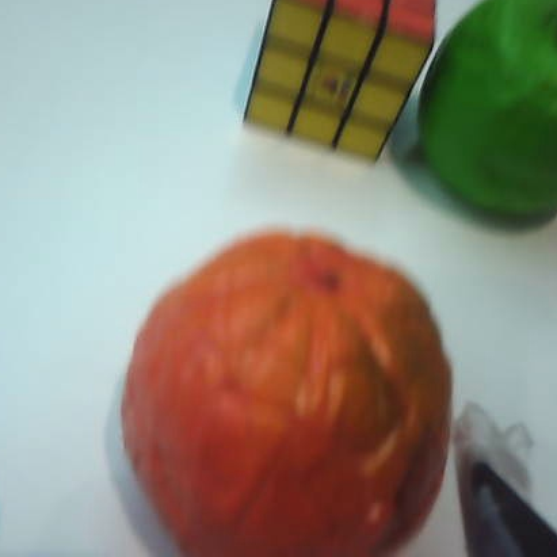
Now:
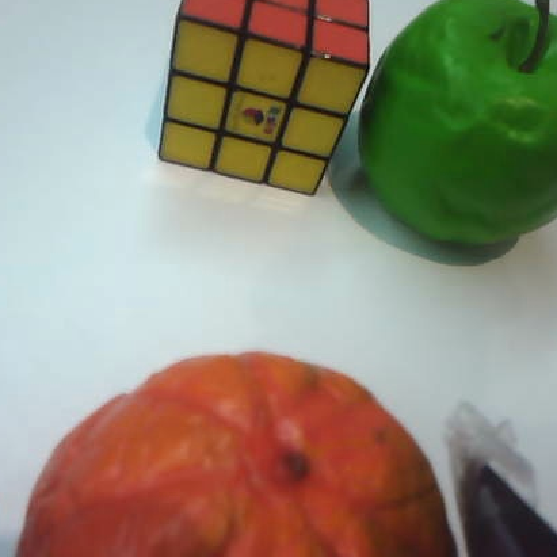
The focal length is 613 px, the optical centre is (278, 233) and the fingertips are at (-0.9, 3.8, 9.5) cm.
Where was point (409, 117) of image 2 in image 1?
[465, 91]
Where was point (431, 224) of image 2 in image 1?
[477, 191]
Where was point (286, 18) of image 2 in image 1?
[365, 0]
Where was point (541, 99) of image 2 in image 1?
out of view
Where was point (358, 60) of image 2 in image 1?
[424, 38]
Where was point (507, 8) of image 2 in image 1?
out of view
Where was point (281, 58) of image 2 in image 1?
[357, 35]
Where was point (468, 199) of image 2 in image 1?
[512, 167]
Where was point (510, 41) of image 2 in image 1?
out of view
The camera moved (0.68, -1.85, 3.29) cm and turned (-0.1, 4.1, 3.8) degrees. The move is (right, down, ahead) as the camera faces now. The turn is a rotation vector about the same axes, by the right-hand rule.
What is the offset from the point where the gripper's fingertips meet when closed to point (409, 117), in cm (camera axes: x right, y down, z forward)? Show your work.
In image 1: (465, 91)
Lens distortion: small
Corrected for the turn = (465, 91) rotated by (0.1, -4.1, -3.8) degrees = (409, 82)
Parallax in y = 82 - 117 = -35 px
Pixels from centre = 82 - 233 = -151 px
Depth = (focal length × move down - pixels from centre × move ahead) / parallax = (613 × (-1.85) - (-151) × 3.29) / (-35) = (-1134.05 - (-496.79)) / (-35) = -637.26 / (-35) = 18.2 cm
Right of the camera = (x - centre x) × depth / focal length = (409 - 278) × 18.2 / 613 = 3.9 cm
Down from the camera = (y - centre y) × depth / focal length = (117 - 233) × 18.2 / 613 = -3.4 cm
Offset = (right, down, depth) - fingertips = (3.9, -3.4, 18.2) - (-0.9, 3.8, 9.5) = (4.8, -7.2, 8.7) cm
Is that point where the fingertips would close? no
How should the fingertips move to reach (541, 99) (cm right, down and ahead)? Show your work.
In image 1: out of view, so can't triangulate
Estimated depth ≈ 16.9 cm
Right of the camera = (x - centre x) × depth / focal length = (541 - 278) × 16.9 / 613 = 7.3 cm
Down from the camera = (y - centre y) × depth / focal length = (99 - 233) × 16.9 / 613 = -3.7 cm
Offset = (right, down, depth) - fingertips = (7.3, -3.7, 16.9) - (-0.9, 3.8, 9.5) = (8.2, -7.5, 7.4) cm
Is that point where the fingertips would close? no
